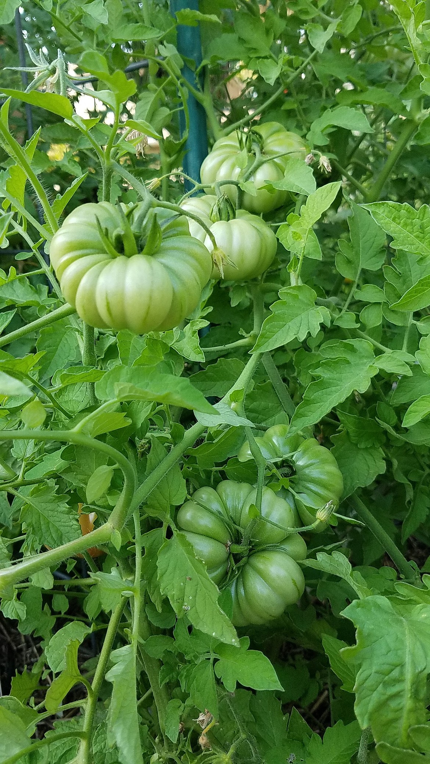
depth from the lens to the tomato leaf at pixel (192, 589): 397 millimetres
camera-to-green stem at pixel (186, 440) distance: 452 millimetres
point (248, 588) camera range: 496 millimetres
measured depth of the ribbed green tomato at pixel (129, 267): 348 millimetres
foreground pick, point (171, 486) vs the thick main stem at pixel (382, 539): point (171, 486)
